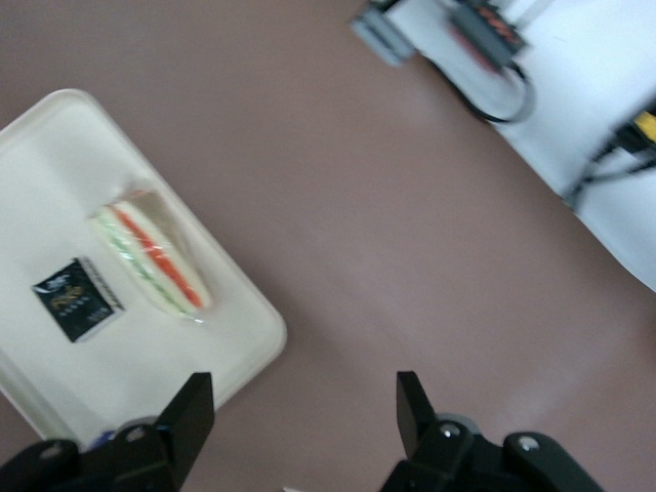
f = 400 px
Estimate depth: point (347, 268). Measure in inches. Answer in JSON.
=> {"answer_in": 17.7}
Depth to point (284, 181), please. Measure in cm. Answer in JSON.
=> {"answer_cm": 45.0}
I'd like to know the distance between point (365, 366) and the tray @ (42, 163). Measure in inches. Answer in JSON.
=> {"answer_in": 16.7}
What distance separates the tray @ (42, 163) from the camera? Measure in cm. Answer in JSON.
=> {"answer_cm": 43.4}
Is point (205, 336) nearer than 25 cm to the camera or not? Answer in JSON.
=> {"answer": false}
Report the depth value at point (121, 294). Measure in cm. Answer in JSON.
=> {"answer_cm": 43.1}
